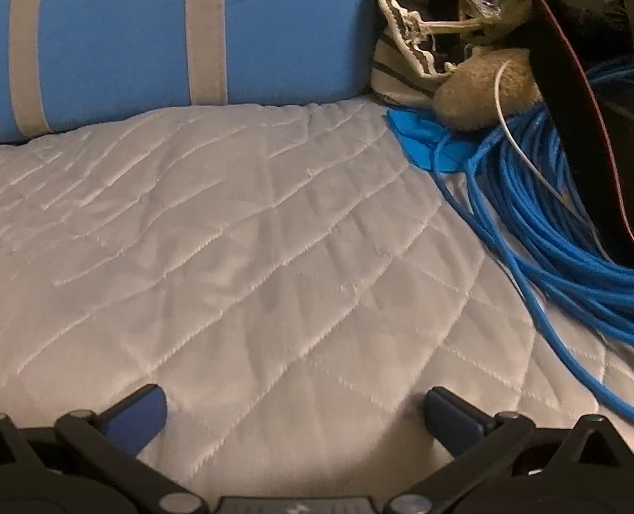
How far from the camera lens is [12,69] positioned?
30.3cm

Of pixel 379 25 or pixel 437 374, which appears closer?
pixel 437 374

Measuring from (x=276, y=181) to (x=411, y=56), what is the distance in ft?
0.696

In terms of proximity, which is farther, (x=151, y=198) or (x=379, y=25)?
(x=379, y=25)

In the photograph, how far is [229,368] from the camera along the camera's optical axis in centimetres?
14.6

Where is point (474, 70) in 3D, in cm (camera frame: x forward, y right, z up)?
(31.4, 14.6, 17.5)

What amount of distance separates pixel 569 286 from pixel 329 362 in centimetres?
14.9

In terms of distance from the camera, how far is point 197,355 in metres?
0.149

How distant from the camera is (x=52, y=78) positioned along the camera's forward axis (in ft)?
1.058

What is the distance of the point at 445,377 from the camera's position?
0.495 feet

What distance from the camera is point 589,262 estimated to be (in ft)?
0.669

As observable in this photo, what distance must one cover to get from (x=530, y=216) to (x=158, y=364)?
0.801ft

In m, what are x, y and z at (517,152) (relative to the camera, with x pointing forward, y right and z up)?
(0.277, 0.159, 0.086)

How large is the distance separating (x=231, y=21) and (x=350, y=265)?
30.6 cm

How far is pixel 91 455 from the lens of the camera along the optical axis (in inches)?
2.42

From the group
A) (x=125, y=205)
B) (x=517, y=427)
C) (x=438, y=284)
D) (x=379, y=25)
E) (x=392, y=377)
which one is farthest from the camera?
(x=379, y=25)

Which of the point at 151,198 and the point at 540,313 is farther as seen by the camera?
the point at 151,198

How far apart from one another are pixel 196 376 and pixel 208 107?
321 millimetres

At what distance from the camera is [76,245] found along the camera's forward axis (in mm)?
206

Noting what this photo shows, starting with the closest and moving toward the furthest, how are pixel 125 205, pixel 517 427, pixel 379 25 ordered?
pixel 517 427
pixel 125 205
pixel 379 25

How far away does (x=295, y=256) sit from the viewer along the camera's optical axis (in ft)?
0.670

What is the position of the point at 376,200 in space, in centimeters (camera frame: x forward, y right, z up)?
(25.8, 4.0, 3.8)

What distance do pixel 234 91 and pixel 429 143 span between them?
207 mm
